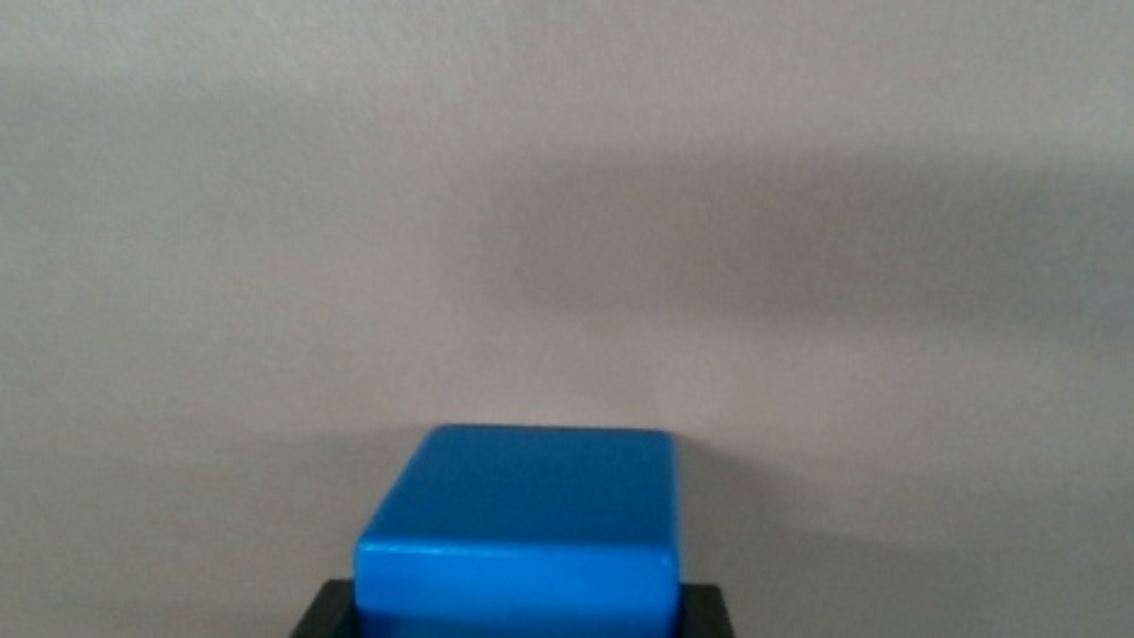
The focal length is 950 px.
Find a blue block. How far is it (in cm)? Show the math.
Location: (517, 556)
Edge pixels: (361, 621), (675, 629)
Apparent size = √((675 − 361)² + (629 − 621)²) = 314 px
Physical size ≈ 4.7 cm
Distance from the camera = focal length × physical size ÷ apparent size = 950 × 4.7 ÷ 314 = 14.2 cm
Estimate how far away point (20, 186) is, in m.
0.18
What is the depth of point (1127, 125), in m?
0.16
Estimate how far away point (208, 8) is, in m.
0.17
